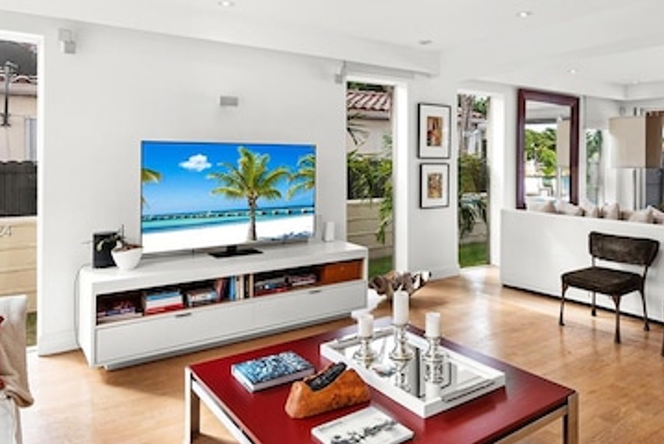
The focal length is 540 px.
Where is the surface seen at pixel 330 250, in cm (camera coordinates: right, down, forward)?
(0, 25, 455)

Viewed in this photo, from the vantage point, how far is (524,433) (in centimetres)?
201

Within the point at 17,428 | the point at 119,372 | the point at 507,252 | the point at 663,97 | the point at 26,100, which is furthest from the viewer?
the point at 663,97

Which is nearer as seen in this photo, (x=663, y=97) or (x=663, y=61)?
(x=663, y=61)

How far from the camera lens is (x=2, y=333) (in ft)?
7.59

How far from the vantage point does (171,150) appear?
4012 mm

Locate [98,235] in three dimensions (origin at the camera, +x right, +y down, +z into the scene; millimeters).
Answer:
(-1611, 101, 3865)

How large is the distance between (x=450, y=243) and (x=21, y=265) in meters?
4.22

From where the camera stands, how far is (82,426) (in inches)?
111

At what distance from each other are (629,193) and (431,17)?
5407 mm

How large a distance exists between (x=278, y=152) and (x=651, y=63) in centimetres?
468

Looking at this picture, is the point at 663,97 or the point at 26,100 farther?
the point at 663,97

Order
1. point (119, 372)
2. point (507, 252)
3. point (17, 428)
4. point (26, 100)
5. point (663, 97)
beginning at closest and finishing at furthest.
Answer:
point (17, 428)
point (119, 372)
point (26, 100)
point (507, 252)
point (663, 97)

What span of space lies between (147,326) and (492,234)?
4752 mm

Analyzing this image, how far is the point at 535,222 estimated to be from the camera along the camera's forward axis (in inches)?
207

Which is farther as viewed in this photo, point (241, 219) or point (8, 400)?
point (241, 219)

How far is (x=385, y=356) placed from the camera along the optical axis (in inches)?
101

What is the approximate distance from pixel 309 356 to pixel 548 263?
3.31 meters

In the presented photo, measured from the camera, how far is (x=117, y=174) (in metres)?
4.07

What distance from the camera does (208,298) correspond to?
12.8 ft

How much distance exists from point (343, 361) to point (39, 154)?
2.67m

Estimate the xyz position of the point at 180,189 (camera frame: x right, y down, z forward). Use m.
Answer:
(-1.11, -0.24, 4.08)

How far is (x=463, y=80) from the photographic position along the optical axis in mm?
5762
